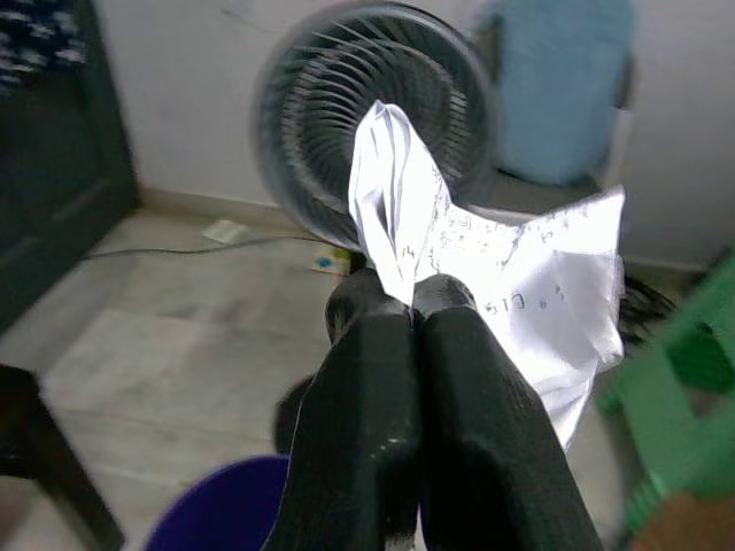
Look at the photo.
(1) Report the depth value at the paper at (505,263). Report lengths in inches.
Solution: 5.1
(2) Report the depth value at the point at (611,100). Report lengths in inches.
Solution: 40.8
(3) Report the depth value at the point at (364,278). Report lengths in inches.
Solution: 3.5
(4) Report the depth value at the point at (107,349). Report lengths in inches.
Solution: 40.0
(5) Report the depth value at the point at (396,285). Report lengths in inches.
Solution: 3.4
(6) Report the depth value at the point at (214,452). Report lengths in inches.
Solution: 34.4
